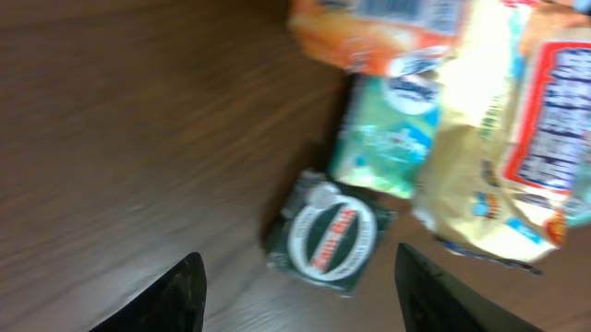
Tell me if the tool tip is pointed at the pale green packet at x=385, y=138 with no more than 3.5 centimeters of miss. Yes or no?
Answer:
No.
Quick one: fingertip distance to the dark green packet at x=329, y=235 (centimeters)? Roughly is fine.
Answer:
9
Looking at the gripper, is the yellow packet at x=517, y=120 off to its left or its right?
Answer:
right
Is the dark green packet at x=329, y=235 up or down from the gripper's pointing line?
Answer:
down
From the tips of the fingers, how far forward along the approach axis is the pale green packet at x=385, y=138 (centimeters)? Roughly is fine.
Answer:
9
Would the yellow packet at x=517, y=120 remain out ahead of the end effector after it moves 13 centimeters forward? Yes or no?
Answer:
No.
